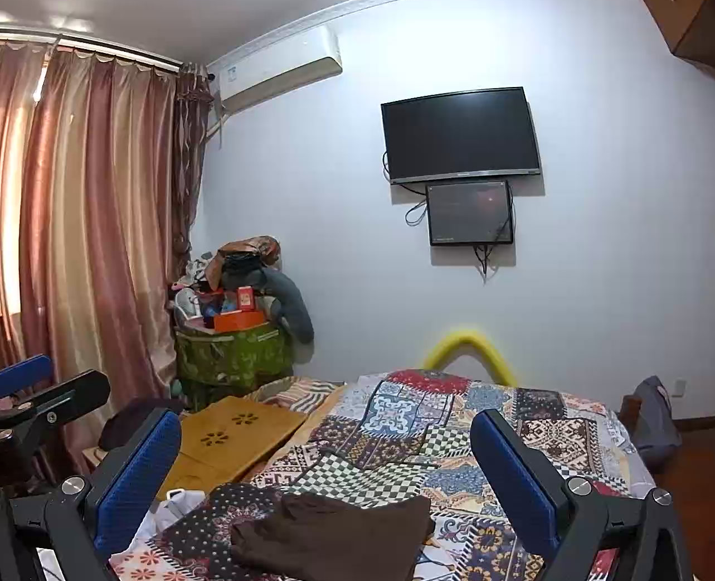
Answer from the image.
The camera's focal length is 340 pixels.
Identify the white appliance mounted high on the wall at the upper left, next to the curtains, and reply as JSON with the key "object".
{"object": "air conditioner"}
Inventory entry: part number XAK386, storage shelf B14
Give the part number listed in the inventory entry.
The part number listed is XAK386.
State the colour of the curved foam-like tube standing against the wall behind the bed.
Yellow
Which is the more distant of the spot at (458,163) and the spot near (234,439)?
The spot at (458,163)
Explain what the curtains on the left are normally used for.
They are normally used to cover a window to block light and give privacy.
